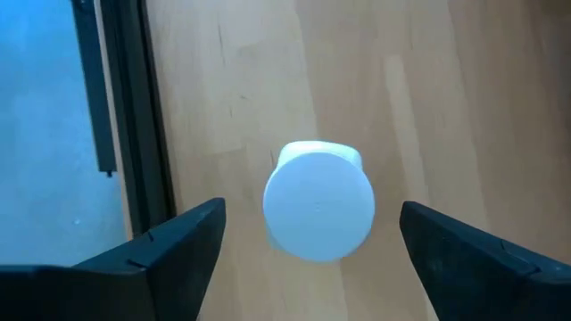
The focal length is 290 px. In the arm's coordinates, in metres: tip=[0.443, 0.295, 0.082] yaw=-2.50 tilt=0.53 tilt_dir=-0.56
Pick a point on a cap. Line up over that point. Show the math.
Cap: pixel (318, 201)
Where the gripper would land: (314, 213)
Offset right in the picture: about 0.003 m
Offset up in the picture: about 0.004 m
Picture right, in the arm's axes = (cos(yaw), sin(yaw)) = (cos(-2.50), sin(-2.50)) = (-0.801, -0.598)
Picture up, in the arm's axes = (-sin(yaw), cos(yaw)) = (0.598, -0.801)
Move = offset right * picture right + offset up * picture up = 0.003 * (-0.801, -0.598) + 0.004 * (0.598, -0.801) = (0.000, -0.005) m
Target = tip + move = (0.443, 0.295) + (0.000, -0.005) = (0.443, 0.290) m
Distance to move = sqrt(0.000^2 + (-0.005)^2) = 0.005 m
Already lined up (within 0.02 m)? 0.005 < 0.02, so yes
